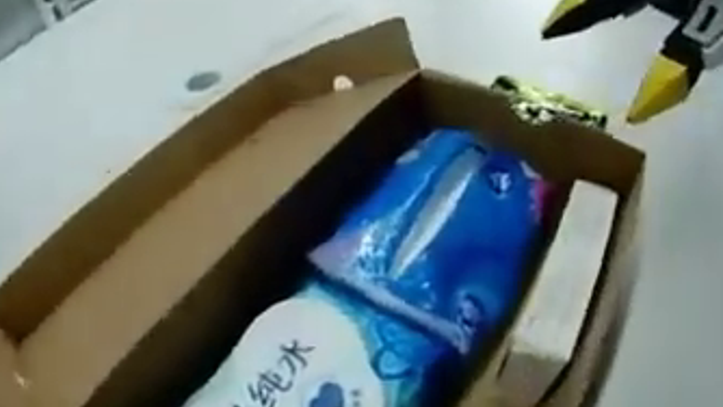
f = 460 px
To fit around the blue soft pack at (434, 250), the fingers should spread 9.6 centimetres.
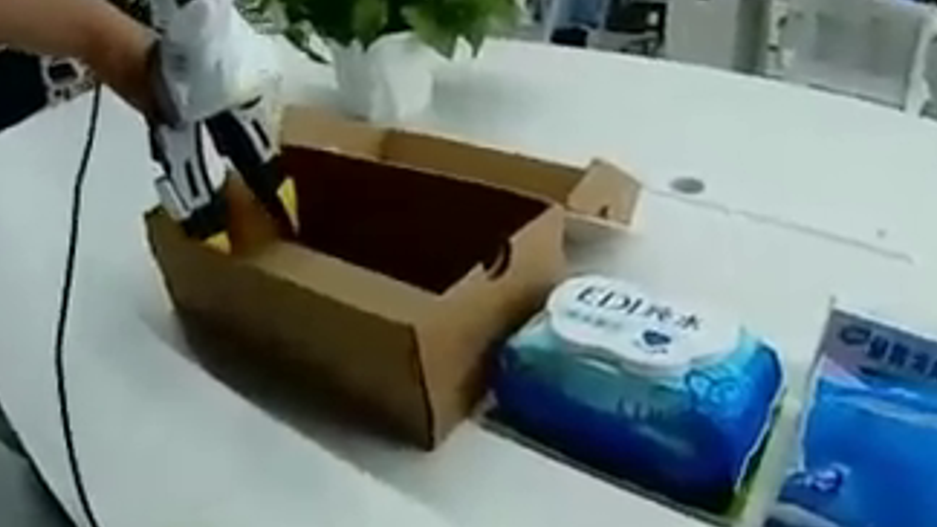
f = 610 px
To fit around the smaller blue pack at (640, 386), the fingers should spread 9.9 centimetres.
